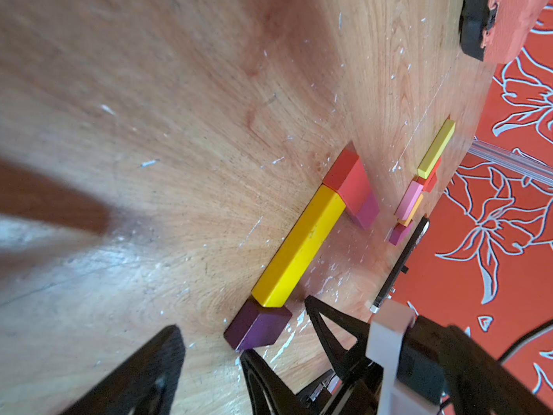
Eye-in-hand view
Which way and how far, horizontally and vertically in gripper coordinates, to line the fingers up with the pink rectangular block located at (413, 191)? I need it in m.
right: 0.163 / down: 0.101

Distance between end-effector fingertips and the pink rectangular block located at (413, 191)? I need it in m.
0.360

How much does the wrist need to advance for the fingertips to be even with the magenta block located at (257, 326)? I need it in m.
0.062

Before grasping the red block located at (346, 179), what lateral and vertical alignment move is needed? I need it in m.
right: 0.027 / up: 0.007

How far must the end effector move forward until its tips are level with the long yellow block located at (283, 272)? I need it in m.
0.078

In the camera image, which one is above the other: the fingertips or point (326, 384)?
the fingertips

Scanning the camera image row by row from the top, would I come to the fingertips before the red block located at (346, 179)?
no

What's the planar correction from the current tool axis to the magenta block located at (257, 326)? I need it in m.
left: 0.037 / down: 0.076

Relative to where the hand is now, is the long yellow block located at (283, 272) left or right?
left

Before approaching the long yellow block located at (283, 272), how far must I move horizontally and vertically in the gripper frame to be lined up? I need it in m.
left: 0.018 / down: 0.044

